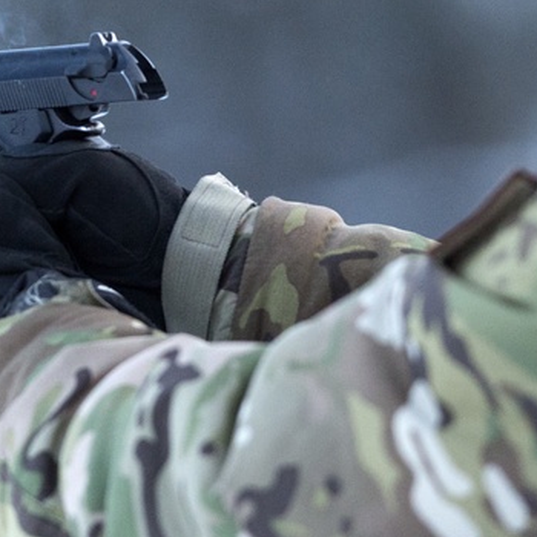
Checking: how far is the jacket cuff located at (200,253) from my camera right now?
~95.4 centimeters
